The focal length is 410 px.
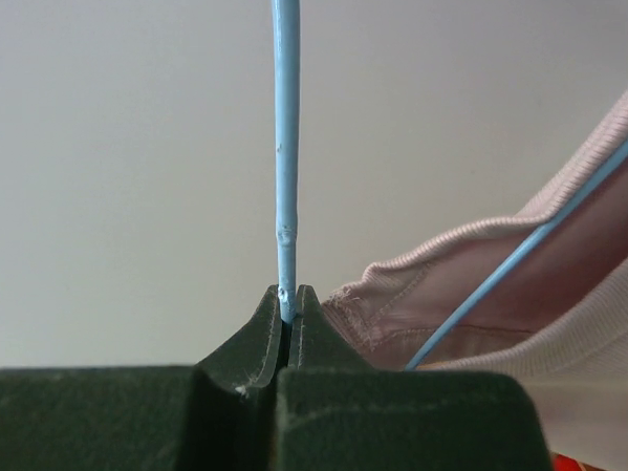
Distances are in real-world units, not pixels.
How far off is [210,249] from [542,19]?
0.373m

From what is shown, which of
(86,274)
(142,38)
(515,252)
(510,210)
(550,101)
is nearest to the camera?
(515,252)

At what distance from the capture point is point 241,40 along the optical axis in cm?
31.6

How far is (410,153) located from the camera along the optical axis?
0.407 metres

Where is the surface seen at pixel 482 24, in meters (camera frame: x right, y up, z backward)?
(0.138, 0.172, -0.337)

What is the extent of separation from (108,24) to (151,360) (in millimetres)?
414

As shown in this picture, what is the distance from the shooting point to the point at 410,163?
1.361 ft

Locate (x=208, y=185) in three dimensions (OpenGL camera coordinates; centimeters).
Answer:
(-10.1, 4.8, -39.3)

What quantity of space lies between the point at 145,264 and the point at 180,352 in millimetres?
165

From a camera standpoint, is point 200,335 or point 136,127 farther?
point 200,335

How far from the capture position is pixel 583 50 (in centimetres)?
36.8

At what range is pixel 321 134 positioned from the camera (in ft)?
1.238

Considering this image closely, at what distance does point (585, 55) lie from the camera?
0.370 m

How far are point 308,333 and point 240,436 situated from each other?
0.154ft

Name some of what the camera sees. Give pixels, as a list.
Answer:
- wire (284, 146)

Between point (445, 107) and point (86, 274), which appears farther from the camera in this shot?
point (86, 274)

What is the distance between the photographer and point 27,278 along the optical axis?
43.5cm

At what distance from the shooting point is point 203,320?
1.687ft
